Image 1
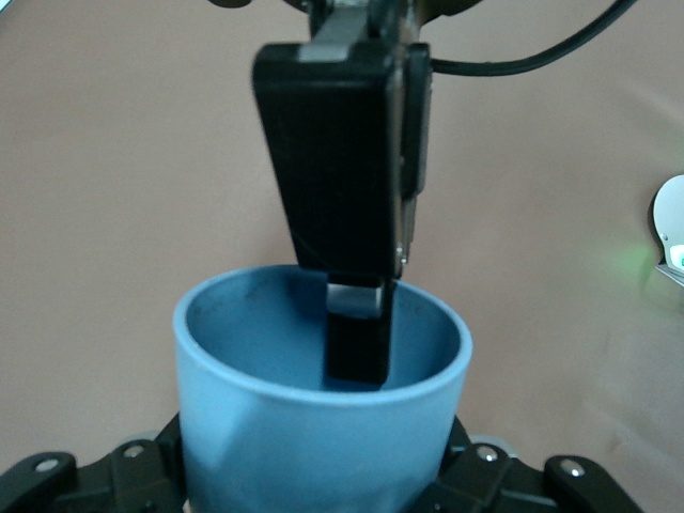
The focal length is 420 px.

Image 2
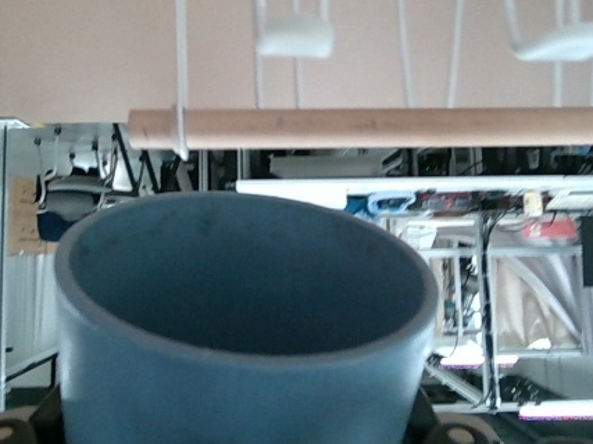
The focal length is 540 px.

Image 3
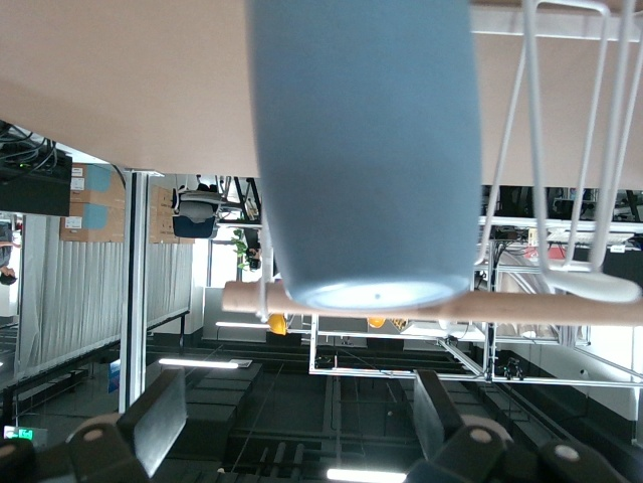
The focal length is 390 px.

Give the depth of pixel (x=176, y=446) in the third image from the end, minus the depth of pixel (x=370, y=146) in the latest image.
3.4 centimeters
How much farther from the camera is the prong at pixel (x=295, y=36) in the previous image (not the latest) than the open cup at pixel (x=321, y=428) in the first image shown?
3.0 centimeters
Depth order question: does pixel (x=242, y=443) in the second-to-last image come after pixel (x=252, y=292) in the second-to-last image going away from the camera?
No
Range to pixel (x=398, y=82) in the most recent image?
8.2 centimeters
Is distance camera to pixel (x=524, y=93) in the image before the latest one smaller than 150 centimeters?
Yes
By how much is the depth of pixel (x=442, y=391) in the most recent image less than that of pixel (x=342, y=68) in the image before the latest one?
50.8 centimeters
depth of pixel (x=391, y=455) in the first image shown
12.5 centimeters
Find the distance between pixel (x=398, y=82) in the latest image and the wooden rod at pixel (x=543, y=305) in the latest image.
12.7 centimeters
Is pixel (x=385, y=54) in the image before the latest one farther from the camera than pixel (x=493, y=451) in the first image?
Yes
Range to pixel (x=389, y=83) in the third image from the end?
8.4 centimeters
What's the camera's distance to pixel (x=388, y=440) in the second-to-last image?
9.2 centimeters
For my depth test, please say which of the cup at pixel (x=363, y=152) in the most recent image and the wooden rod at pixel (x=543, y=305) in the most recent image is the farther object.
The wooden rod
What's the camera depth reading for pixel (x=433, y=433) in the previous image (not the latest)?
11.5 centimeters
